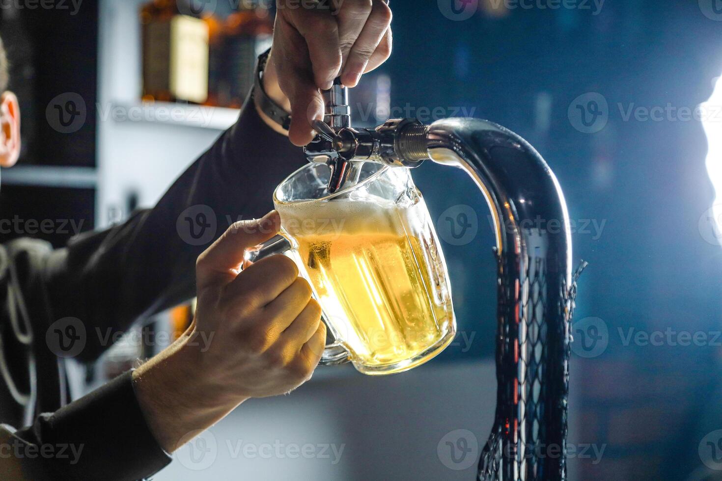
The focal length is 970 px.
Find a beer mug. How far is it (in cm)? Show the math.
Location: (367, 264)
Endpoints: (310, 164), (422, 362)
Span in pixels = √((422 - 310)² + (362 - 164)²) = 227 px
True span ≈ 15.5 cm
Distance from the camera = focal length · true span / span in pixels = 970 · 15.5 / 227 = 66.2 cm
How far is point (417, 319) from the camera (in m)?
0.66
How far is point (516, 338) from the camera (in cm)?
54.9
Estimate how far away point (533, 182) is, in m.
0.54
